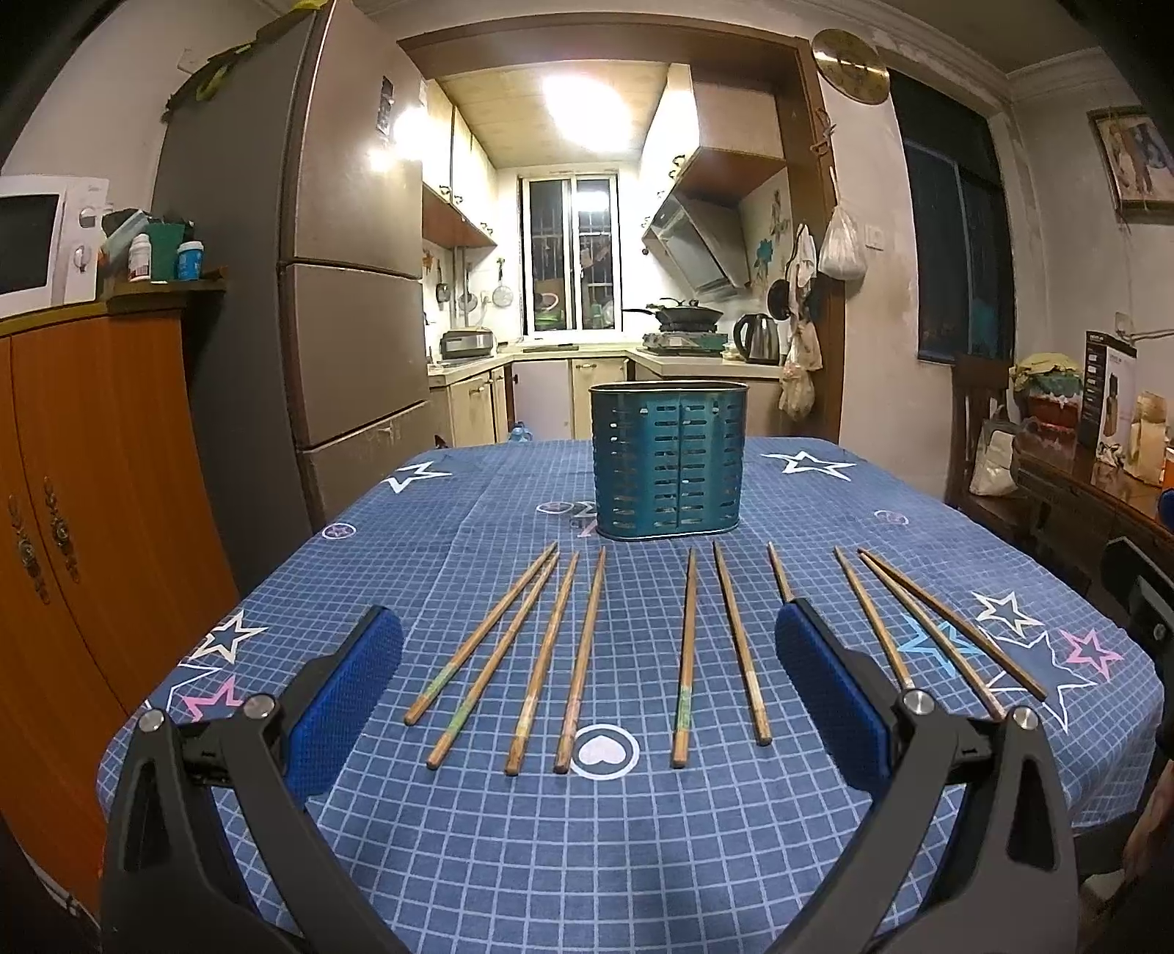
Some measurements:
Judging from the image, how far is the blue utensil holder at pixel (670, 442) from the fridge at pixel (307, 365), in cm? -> 66.8cm
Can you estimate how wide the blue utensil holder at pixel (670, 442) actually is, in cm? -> 14.2cm
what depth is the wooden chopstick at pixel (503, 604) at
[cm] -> 31.8cm
